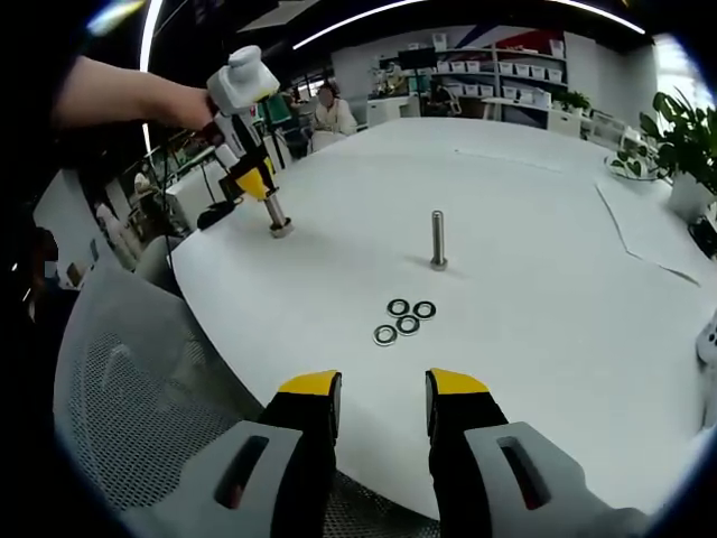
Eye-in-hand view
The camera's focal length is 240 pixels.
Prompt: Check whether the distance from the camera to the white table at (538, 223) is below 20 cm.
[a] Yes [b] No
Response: [b]

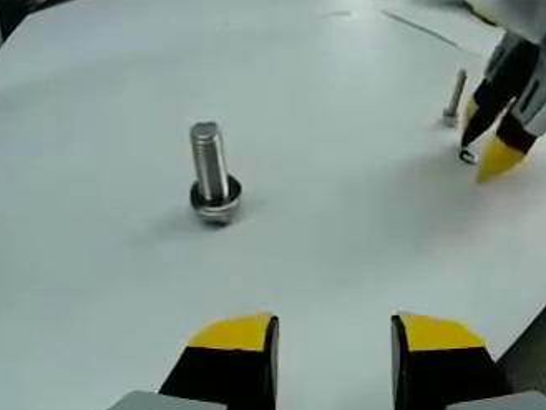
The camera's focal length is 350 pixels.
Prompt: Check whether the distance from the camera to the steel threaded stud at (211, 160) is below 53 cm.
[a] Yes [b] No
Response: [a]

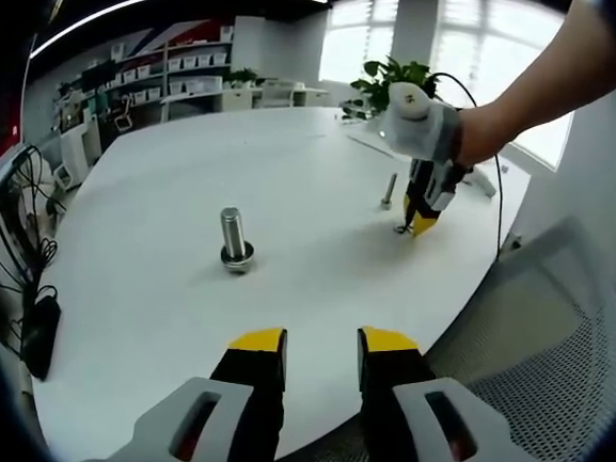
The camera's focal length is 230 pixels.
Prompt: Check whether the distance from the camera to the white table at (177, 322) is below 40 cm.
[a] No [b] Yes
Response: [b]

